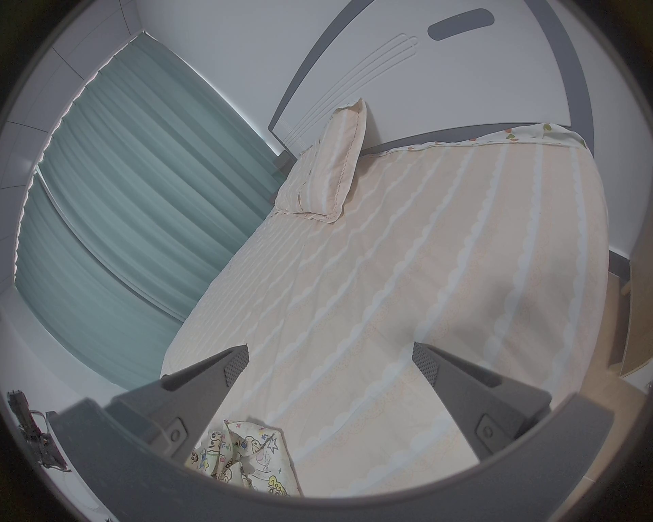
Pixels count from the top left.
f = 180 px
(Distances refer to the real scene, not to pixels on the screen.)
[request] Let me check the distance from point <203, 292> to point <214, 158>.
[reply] 1185 mm.
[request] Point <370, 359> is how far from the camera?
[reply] 199 mm.
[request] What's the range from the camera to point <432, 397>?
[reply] 131 mm.
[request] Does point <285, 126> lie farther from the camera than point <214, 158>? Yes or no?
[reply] No.
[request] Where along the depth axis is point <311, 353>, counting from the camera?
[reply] 260 mm.
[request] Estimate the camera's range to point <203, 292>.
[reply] 1424 mm.
